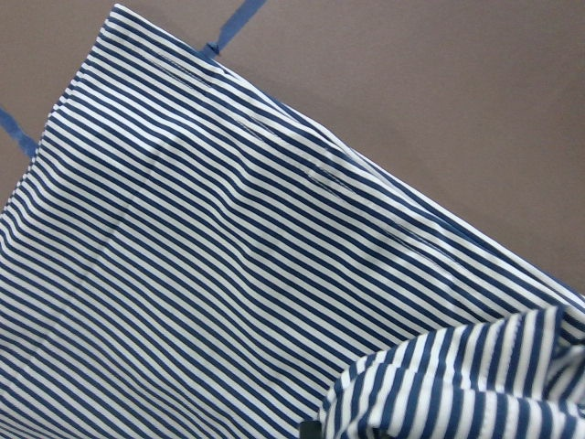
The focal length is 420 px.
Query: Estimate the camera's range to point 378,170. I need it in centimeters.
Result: 22.8 centimeters
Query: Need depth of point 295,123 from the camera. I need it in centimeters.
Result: 23.4 centimeters
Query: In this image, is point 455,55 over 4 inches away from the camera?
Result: yes
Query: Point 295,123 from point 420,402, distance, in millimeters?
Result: 152 millimeters
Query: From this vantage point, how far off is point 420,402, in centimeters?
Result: 18.8 centimeters
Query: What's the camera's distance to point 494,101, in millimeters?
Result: 221 millimeters
